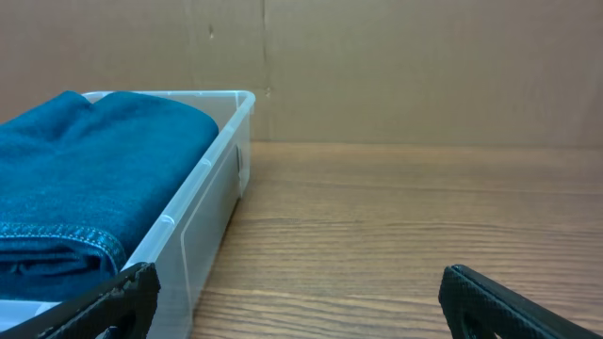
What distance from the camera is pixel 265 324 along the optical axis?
0.275 metres

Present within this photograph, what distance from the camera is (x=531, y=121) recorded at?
584 millimetres

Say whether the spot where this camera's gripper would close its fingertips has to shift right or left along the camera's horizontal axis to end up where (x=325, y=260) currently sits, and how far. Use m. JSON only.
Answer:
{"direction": "right", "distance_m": 0.030}

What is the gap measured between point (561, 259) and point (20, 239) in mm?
493

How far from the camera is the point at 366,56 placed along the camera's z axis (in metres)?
0.561

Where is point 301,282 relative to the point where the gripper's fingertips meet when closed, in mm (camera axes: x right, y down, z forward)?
(4, 83, 222)

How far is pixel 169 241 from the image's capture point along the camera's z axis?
0.193 metres

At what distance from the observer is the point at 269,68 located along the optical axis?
0.584m

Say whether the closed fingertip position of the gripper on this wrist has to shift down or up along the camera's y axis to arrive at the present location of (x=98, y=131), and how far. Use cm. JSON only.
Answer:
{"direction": "up", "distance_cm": 8.0}

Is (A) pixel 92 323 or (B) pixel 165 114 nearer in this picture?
(A) pixel 92 323

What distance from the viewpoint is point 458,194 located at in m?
0.452

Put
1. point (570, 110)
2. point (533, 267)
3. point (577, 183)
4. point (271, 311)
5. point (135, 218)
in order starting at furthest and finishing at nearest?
1. point (570, 110)
2. point (577, 183)
3. point (533, 267)
4. point (271, 311)
5. point (135, 218)

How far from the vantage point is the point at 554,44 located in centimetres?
52.5

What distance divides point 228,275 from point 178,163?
0.425 ft

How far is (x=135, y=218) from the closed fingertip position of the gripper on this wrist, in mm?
177

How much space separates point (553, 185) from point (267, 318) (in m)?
0.477

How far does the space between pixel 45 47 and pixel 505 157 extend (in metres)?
0.904

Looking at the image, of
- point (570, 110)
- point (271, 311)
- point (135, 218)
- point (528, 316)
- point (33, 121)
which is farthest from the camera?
point (570, 110)

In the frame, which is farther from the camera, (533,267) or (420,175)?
(420,175)

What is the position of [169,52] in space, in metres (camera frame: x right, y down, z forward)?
(-0.249, -0.223, 0.584)

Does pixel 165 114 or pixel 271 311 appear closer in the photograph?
pixel 271 311

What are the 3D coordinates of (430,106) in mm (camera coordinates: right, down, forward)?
(254, -119, 590)

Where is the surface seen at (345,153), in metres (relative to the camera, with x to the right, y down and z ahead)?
(0.088, -0.027, 0.580)

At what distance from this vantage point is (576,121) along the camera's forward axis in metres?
0.576

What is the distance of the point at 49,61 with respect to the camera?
0.608m

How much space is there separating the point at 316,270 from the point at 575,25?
59.6 cm

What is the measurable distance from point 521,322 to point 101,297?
91mm
